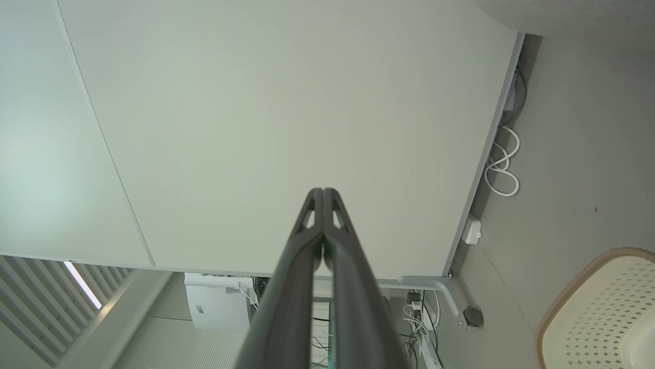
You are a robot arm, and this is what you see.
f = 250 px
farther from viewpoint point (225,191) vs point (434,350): point (434,350)
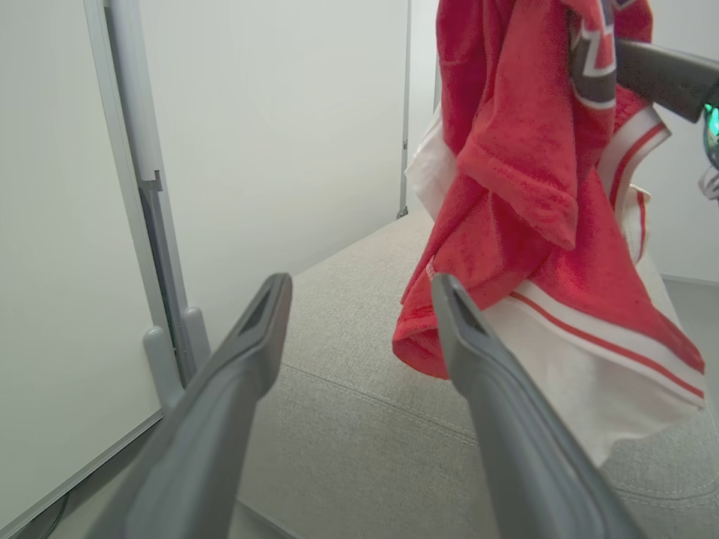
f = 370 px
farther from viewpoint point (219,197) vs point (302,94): point (302,94)
